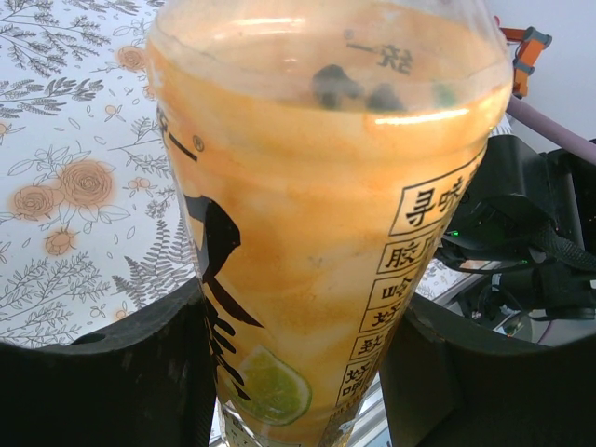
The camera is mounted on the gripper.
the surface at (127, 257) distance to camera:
13 in.
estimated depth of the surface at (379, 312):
3 in.
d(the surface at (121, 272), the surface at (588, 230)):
14 in.
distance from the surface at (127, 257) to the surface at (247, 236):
12 in.
